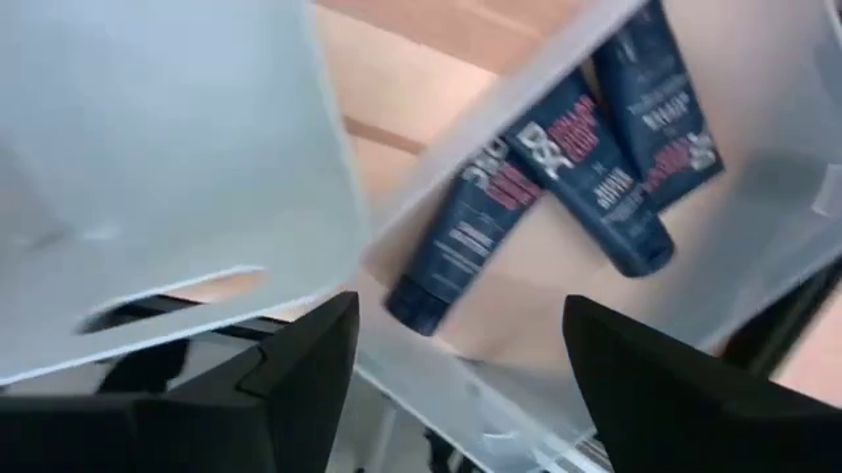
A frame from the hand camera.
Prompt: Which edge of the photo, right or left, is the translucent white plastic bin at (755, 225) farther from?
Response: Left.

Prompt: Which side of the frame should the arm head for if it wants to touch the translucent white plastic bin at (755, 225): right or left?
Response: Right.

